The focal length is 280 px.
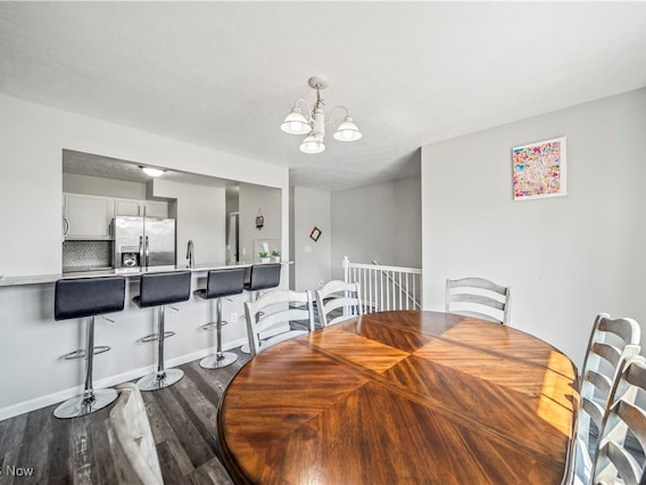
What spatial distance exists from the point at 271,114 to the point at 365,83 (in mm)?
904

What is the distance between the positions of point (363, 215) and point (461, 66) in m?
3.96

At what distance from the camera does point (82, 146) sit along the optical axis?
2555 mm

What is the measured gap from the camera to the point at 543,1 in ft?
4.27

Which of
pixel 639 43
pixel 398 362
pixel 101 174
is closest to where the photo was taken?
pixel 398 362

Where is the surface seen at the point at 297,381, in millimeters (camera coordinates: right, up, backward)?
(-94, -538, -1085)

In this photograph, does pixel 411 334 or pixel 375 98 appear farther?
pixel 375 98

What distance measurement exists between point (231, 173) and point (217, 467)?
2.93 m

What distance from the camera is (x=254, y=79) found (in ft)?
6.44

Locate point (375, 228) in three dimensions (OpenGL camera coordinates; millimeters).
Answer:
(1070, 284, -5493)

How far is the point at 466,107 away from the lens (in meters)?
2.33

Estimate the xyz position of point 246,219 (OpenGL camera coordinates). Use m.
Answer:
(-1.33, 0.41, -4.99)

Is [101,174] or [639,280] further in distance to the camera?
[101,174]

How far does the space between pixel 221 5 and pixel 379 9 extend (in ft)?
2.53

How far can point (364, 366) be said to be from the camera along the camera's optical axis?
3.98 ft

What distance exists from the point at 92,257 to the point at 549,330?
20.3 ft

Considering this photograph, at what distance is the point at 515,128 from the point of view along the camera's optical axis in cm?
257

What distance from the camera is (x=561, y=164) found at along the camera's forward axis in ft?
7.59

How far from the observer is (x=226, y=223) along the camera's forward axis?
6653mm

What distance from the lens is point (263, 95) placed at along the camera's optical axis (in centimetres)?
216

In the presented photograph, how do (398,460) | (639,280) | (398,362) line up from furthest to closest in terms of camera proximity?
(639,280), (398,362), (398,460)

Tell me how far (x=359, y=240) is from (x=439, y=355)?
451 cm
